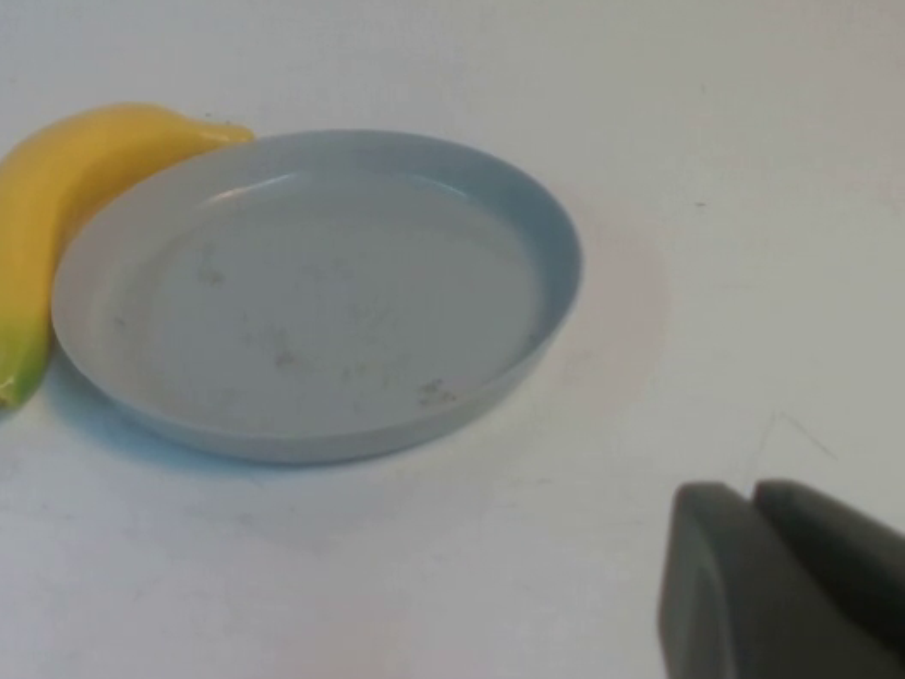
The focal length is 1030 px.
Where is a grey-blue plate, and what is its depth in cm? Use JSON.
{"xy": [324, 288], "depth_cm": 37.4}
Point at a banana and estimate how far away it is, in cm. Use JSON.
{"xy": [33, 228], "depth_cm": 36.9}
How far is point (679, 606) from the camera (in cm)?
11.5
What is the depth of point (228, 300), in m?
0.371
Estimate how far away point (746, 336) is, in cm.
34.7
